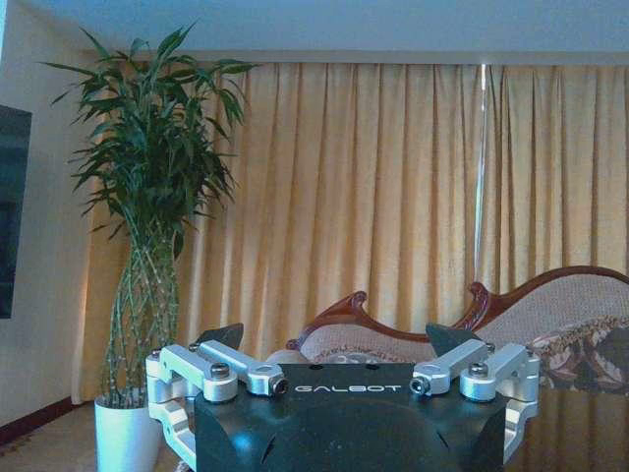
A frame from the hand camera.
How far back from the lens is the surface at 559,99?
Roughly 2425 millimetres from the viewpoint.
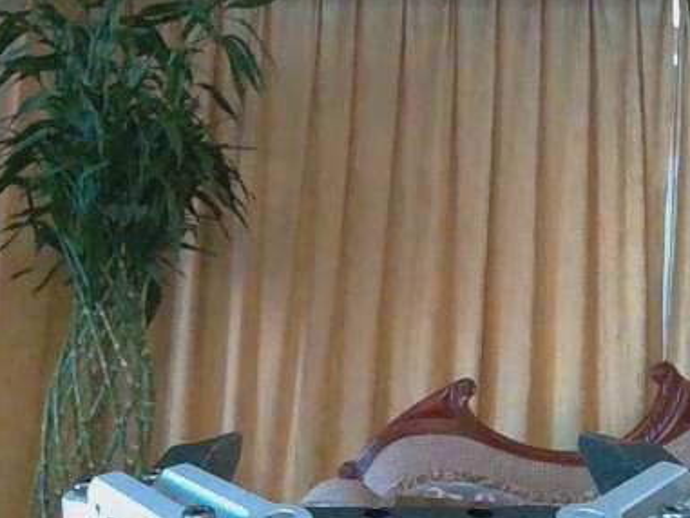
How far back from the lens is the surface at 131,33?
Roughly 2097 millimetres from the viewpoint.
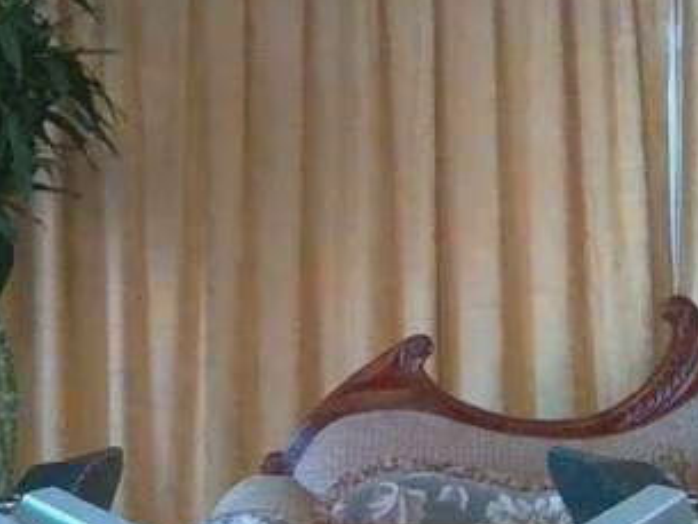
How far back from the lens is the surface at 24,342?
Roughly 2511 millimetres from the viewpoint.
